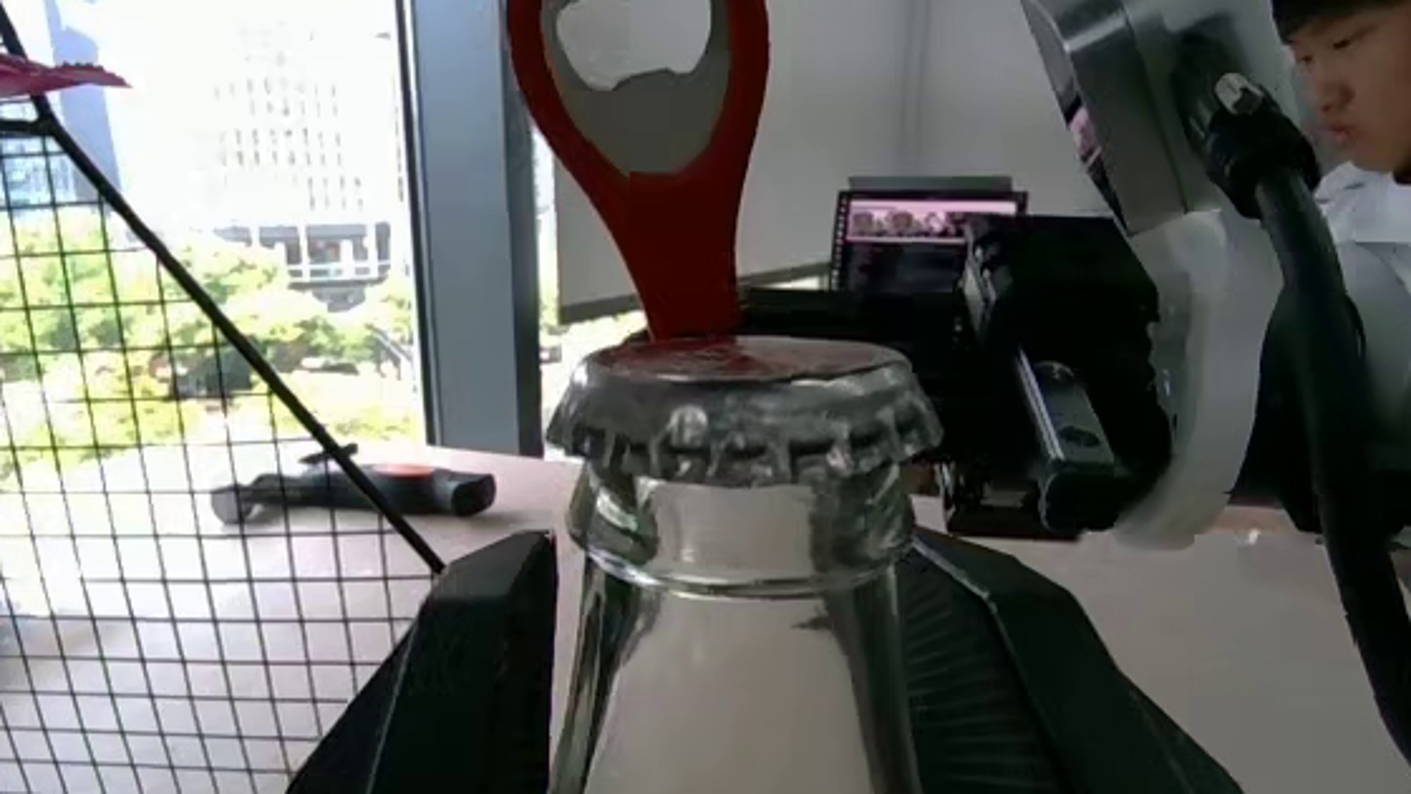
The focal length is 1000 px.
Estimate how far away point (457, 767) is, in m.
0.064
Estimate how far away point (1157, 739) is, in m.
0.064
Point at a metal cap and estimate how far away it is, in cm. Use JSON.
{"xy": [699, 412], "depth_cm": 7.6}
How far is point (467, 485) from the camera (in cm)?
59.0
